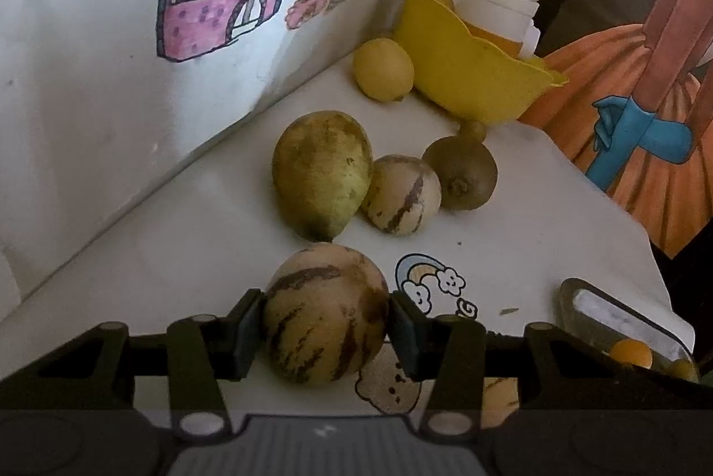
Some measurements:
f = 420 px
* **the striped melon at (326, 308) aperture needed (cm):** 4.2
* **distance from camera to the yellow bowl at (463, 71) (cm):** 37.6
